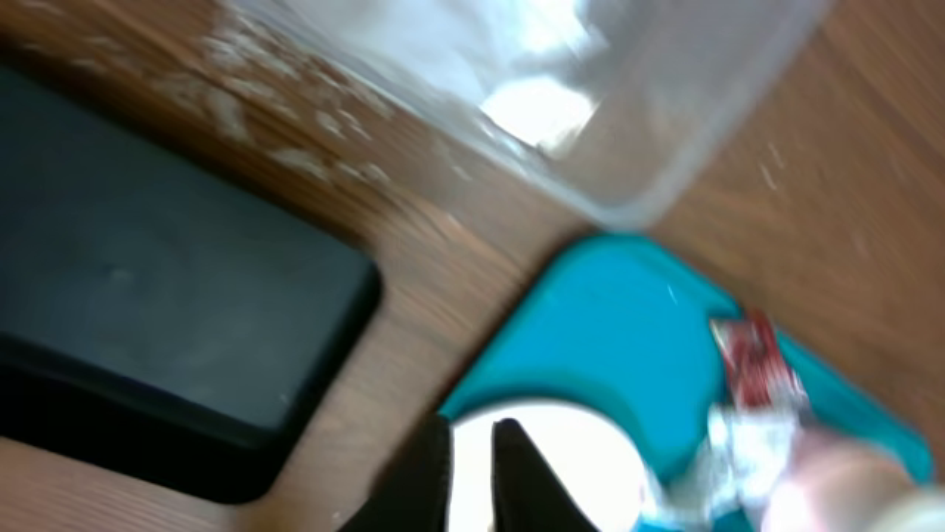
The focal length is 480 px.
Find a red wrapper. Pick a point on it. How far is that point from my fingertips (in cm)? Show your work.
Where the fingertips would meet: pixel (471, 438), depth ≈ 9.5 cm
Red wrapper: pixel (765, 384), depth ≈ 33.3 cm
Forward = object depth - fingertip depth = 33.3 - 9.5 = 23.8 cm
Right of the fingertips ≈ 20.4 cm
Down from the fingertips ≈ 4.8 cm
Straight-line distance = sqrt(forward^2 + right^2 + down^2) = sqrt(23.8^2 + 20.4^2 + 4.8^2) = 31.7 cm
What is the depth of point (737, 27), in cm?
27.1
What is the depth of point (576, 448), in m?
0.354
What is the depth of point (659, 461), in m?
0.374
